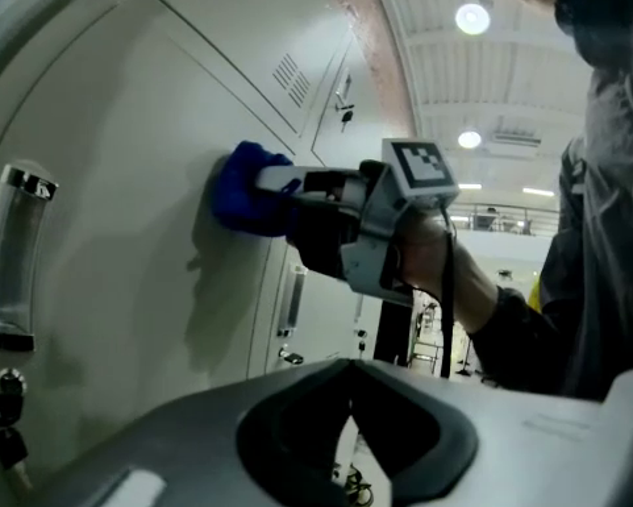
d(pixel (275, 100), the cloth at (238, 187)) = 135 mm
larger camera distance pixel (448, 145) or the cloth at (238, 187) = Pixel (448, 145)
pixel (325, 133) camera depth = 303 mm
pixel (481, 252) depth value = 2918 mm
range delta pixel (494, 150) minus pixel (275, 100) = 2763 mm
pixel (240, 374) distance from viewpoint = 207 mm
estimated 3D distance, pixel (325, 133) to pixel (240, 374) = 365 mm
